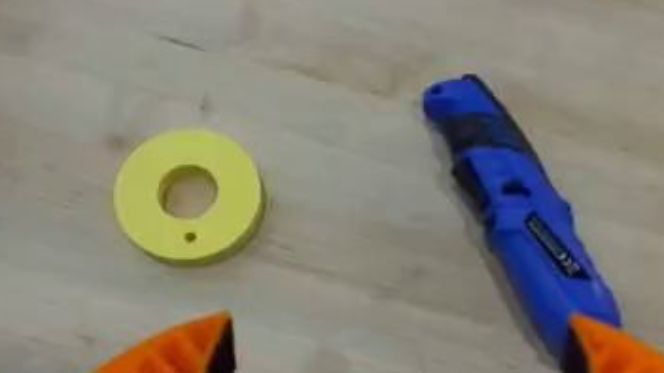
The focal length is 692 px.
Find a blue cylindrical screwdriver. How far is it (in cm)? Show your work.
Location: (517, 217)
Opposite edges: (483, 231), (557, 193)
Span in pixels = sqrt((557 - 483)**2 + (231 - 193)**2) = 83 px
Real span ~ 4.7 cm
Depth = focal length * real span / span in pixels = 692 * 4.7 / 83 = 39.2 cm
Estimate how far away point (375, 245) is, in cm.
44.3
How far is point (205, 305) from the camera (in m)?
0.425
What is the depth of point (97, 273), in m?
0.426
